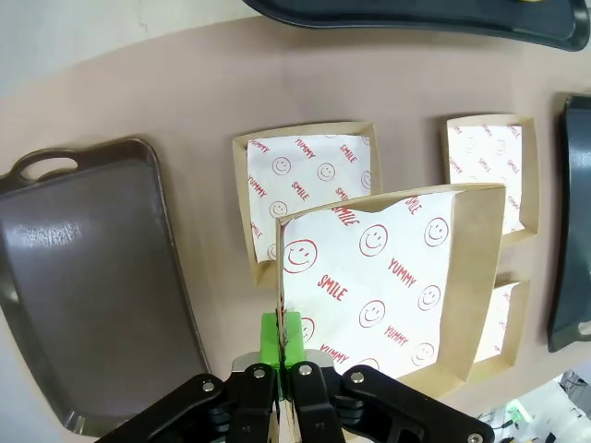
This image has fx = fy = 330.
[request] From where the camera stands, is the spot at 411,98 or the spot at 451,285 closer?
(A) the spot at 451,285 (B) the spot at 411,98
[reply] A
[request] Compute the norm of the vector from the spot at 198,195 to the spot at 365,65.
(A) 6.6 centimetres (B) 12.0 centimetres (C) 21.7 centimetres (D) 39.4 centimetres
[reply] C
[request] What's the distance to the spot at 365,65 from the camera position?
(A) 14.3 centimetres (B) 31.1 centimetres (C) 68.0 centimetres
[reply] B
